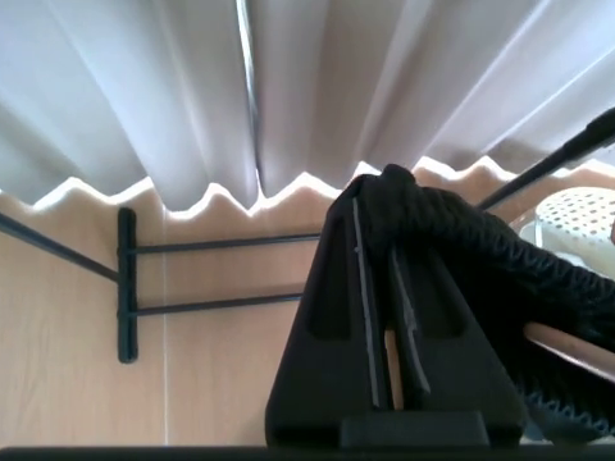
The image puts the spot at pixel (273,273) at a depth of 48 inches.
The image puts the spot at pixel (575,202) at a depth of 42 inches.
The image puts the spot at pixel (269,306) at a depth of 46 inches.
The image puts the spot at pixel (467,96) at a depth of 34 inches.
The image puts the spot at pixel (139,375) at a depth of 43 inches.
The image puts the spot at pixel (437,163) at a depth of 49 inches.
From the look of it, the spot at pixel (320,168) is 49 inches from the camera.
